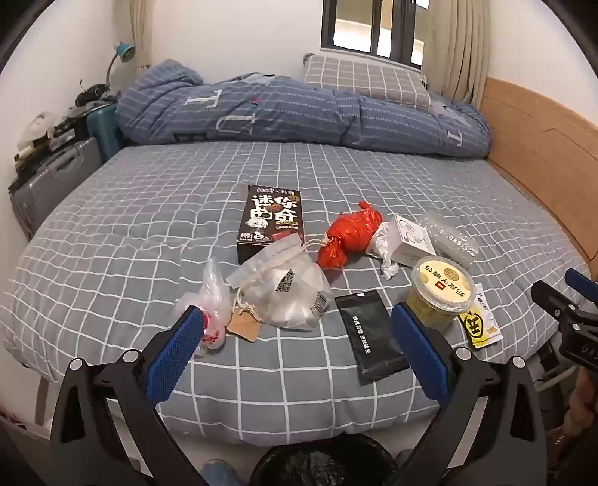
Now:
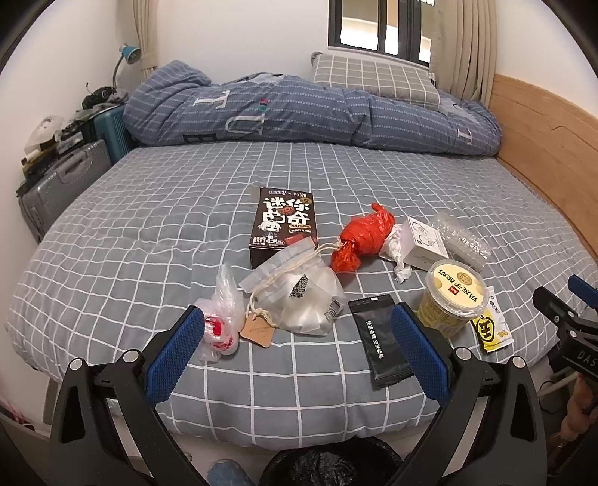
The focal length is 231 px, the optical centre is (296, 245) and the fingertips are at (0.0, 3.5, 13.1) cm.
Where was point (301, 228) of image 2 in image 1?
[288, 225]
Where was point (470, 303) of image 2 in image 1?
[457, 298]
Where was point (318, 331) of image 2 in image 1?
[304, 325]
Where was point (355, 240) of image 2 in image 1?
[342, 237]
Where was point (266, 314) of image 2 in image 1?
[252, 309]
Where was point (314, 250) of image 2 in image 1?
[300, 246]
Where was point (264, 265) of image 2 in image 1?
[251, 260]
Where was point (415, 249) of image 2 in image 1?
[402, 246]
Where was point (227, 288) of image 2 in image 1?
[214, 282]
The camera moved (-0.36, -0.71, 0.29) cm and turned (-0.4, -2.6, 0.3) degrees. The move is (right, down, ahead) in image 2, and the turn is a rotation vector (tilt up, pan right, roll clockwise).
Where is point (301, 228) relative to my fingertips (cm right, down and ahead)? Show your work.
Match in image 1: (288, 225)
Lens distortion: small
Corrected for the turn = (288, 225) rotated by (0.4, 2.6, -0.3) degrees = (298, 223)
Shift in y = 223 - 228 = -5 px, too small to triangulate
Depth ≈ 32.7 cm
Right of the camera = (x - centre x) × depth / focal length = (301 - 296) × 32.7 / 231 = 0.7 cm
Down from the camera = (y - centre y) × depth / focal length = (228 - 245) × 32.7 / 231 = -2.4 cm
From the fingertips = (right, down, depth) - fingertips = (0.7, -2.4, 32.7) - (0.0, 3.5, 13.1) = (0.7, -5.9, 19.6) cm
If I closed now, would that point be between the fingertips? no
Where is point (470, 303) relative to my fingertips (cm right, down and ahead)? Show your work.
Match in image 1: (457, 298)
Lens distortion: too large to triangulate
Depth ≈ 19.0 cm
Right of the camera ≈ 18.7 cm
Down from the camera ≈ 6.2 cm
From the fingertips = (right, down, depth) - fingertips = (18.7, 6.2, 19.0) - (0.0, 3.5, 13.1) = (18.7, 2.7, 5.9) cm
If I closed now, would that point be between the fingertips? no
